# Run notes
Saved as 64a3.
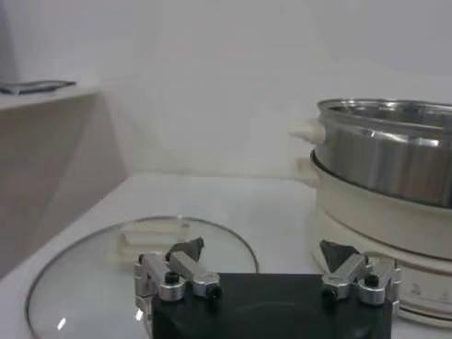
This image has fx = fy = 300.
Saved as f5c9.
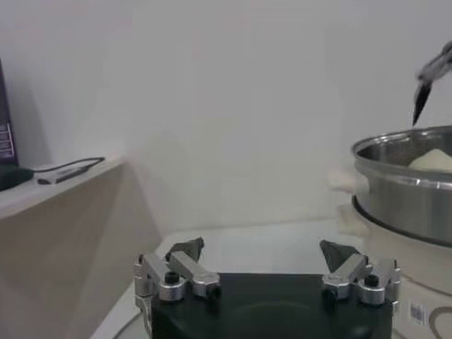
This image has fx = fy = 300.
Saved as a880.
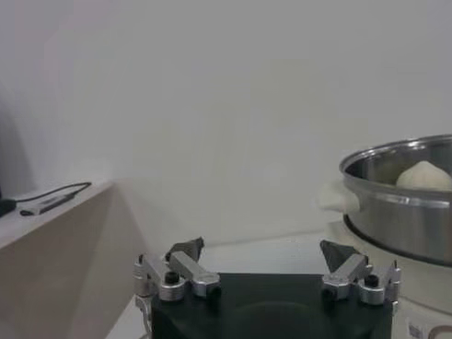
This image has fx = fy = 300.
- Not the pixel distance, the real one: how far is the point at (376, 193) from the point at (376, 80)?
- 400mm
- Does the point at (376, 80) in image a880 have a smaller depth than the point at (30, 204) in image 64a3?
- yes
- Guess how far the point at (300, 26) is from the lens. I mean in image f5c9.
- 610mm
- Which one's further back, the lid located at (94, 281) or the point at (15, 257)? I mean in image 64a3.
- the point at (15, 257)
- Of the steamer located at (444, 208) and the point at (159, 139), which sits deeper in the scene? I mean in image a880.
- the point at (159, 139)
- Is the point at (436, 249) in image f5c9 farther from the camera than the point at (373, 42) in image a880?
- no
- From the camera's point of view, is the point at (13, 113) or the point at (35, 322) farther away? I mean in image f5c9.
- the point at (35, 322)
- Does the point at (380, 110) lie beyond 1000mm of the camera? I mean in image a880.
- no
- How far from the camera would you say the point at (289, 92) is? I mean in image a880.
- 636mm
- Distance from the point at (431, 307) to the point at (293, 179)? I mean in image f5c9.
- 415mm
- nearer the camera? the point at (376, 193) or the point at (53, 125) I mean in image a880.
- the point at (376, 193)
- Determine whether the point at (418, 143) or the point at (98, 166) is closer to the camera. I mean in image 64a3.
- the point at (418, 143)
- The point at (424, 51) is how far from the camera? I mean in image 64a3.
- 592mm
